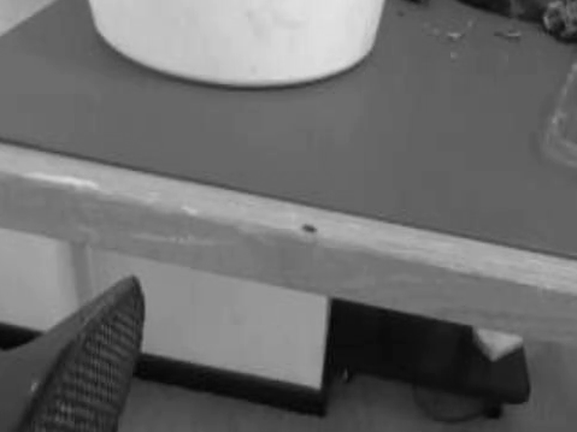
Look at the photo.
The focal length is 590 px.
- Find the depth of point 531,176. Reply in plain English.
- Maybe 28.6 centimetres.
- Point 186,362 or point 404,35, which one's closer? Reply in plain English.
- It looks like point 404,35 is nearer.
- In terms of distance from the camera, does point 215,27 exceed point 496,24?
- no
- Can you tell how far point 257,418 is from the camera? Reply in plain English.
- I'd say 118.8 centimetres.
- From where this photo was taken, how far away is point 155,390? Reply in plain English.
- Close to 122.2 centimetres.
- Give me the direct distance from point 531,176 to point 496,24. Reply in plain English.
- ~21.1 centimetres
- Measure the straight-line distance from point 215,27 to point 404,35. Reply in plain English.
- approx 16.9 centimetres
